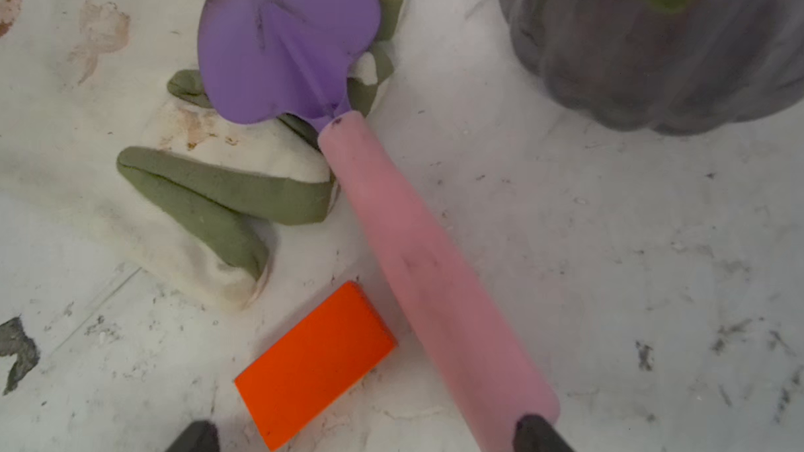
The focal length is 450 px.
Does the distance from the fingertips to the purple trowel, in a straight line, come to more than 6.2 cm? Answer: No.
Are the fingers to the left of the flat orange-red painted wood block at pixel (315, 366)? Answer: No.
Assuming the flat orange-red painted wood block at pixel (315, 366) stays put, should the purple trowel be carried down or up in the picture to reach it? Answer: Down.
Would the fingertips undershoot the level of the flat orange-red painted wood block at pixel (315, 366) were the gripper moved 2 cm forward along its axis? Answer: Yes.
